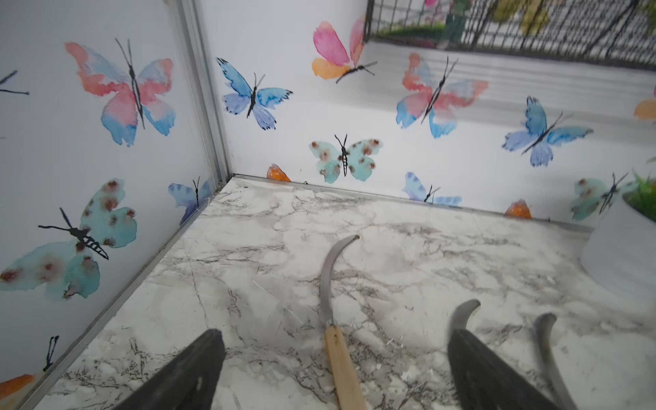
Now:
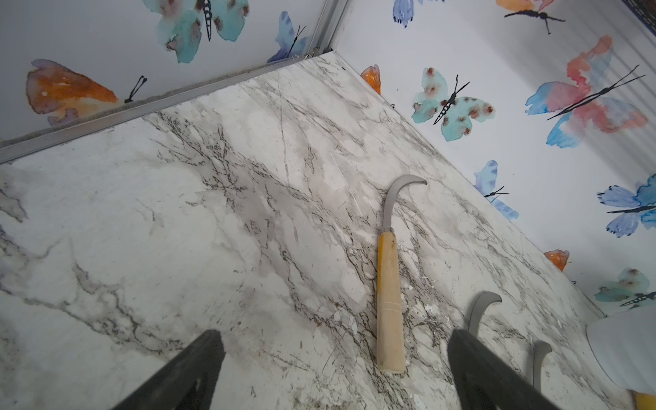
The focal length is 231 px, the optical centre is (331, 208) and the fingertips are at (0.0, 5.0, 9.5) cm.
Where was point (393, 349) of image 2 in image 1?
out of view
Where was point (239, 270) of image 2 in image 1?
out of view
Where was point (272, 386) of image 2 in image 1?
out of view
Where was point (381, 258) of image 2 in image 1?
[331, 361]
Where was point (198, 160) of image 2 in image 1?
[114, 397]
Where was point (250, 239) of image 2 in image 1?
out of view
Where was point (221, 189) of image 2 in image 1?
out of view
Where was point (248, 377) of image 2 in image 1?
out of view
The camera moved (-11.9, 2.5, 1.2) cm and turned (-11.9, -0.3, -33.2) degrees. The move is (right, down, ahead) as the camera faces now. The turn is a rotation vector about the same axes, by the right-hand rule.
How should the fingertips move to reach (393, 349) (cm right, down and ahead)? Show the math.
In image 1: out of view, so can't triangulate
Estimated depth ≈ 19.4 cm
Right of the camera ≈ 5.2 cm
Down from the camera ≈ 11.1 cm
Offset = (right, down, depth) - fingertips = (5.2, 11.1, 19.4) - (0.0, 5.0, 9.5) = (5.2, 6.1, 9.9) cm
Would closing now pinch that exact spot? no
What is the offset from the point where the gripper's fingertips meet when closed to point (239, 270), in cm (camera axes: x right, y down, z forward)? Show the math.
In image 1: out of view, so can't triangulate
Estimated depth ≈ 19.1 cm
Right of the camera ≈ -7.6 cm
Down from the camera ≈ 4.8 cm
Offset = (right, down, depth) - fingertips = (-7.6, 4.8, 19.1) - (0.0, 5.0, 9.5) = (-7.6, -0.2, 9.6) cm
Would closing now pinch that exact spot? no
